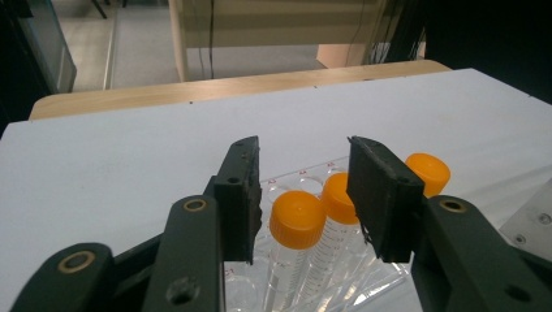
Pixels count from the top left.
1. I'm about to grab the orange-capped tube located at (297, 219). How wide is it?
2.1 cm
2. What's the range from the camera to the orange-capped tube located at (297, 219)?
10.3 cm
